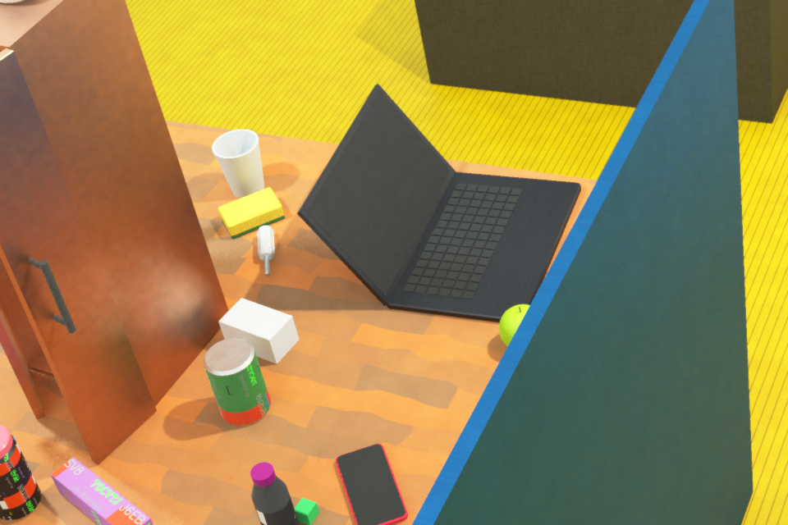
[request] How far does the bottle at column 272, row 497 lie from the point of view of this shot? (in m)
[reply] Looks like 1.97 meters.
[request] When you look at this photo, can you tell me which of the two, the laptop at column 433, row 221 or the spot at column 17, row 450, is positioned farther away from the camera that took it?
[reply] My answer is the laptop at column 433, row 221.
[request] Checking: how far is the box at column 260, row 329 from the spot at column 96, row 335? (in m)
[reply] Roughly 0.27 meters in a straight line.
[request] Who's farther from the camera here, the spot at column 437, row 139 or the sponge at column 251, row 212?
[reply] Farther: the spot at column 437, row 139
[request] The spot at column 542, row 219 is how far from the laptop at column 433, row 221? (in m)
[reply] I'd say 0.17 meters.
